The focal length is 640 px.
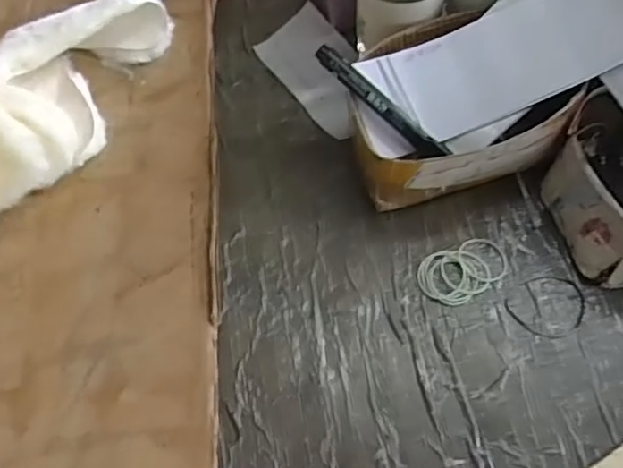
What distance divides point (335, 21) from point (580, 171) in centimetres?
29.5

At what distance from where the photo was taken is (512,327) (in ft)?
1.726

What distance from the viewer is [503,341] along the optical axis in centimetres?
52.2

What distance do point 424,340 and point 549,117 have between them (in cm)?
20.5

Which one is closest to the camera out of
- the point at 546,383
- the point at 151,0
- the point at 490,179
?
the point at 546,383

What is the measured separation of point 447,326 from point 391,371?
0.196 feet

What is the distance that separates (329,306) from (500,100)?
224 millimetres

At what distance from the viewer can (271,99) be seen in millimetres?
643

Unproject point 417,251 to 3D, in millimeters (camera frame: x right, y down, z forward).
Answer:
(93, 15, 561)

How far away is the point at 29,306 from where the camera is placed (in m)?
0.538

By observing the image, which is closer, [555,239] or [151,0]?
[555,239]

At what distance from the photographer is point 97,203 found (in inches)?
22.70

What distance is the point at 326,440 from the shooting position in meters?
0.500

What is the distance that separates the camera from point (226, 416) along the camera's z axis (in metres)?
0.511

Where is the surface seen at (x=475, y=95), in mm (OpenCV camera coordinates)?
(138, -117, 535)

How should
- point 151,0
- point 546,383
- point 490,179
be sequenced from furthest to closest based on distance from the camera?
point 151,0 → point 490,179 → point 546,383

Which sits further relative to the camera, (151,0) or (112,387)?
(151,0)

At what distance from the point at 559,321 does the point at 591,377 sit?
0.048 meters

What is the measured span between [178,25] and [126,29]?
5.2 centimetres

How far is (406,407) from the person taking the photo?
0.505 m

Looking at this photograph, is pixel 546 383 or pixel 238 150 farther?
pixel 238 150

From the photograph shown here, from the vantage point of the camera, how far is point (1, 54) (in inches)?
22.47

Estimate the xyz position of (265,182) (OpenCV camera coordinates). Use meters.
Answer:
(-0.043, -0.049, 0.603)
